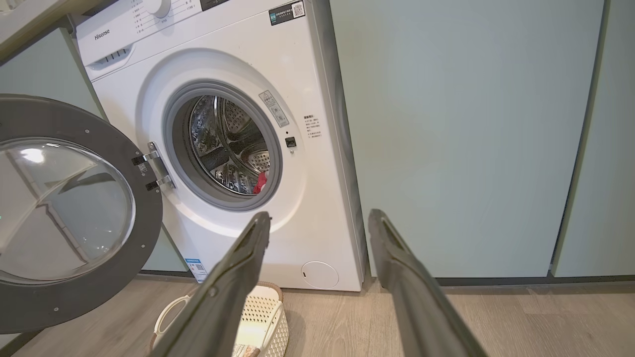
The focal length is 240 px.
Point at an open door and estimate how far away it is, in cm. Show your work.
Pixel: (70, 213)
Opposite edges: (81, 108), (81, 315)
Size in pixels = 315 − 108 = 207 px
Real size ≈ 45.1 cm
Depth = focal length × real size / size in pixels = 240 × 45.1 / 207 = 52.3 cm
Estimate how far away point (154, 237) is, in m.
0.658
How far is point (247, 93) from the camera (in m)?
0.528
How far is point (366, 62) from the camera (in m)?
0.440
